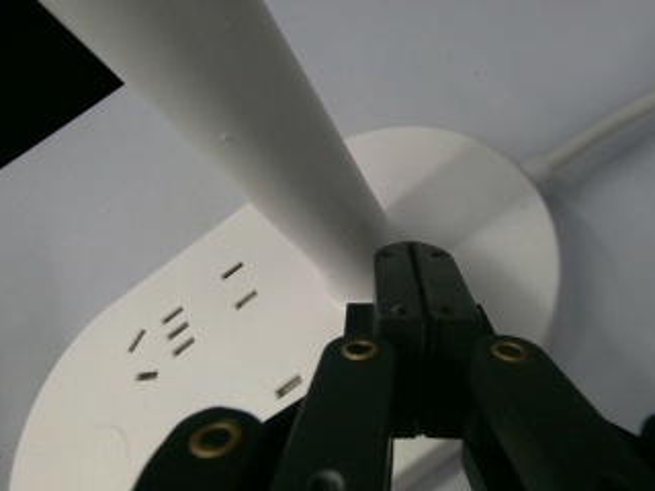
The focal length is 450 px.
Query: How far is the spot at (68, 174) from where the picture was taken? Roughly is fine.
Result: 27 centimetres
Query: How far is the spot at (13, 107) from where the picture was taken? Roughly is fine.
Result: 31 centimetres
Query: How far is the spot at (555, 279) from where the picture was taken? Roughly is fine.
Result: 11 centimetres
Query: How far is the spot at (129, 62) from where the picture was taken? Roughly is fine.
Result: 6 centimetres
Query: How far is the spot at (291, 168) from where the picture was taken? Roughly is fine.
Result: 8 centimetres
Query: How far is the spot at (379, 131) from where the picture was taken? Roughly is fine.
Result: 15 centimetres
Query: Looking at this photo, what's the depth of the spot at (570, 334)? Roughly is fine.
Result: 13 centimetres
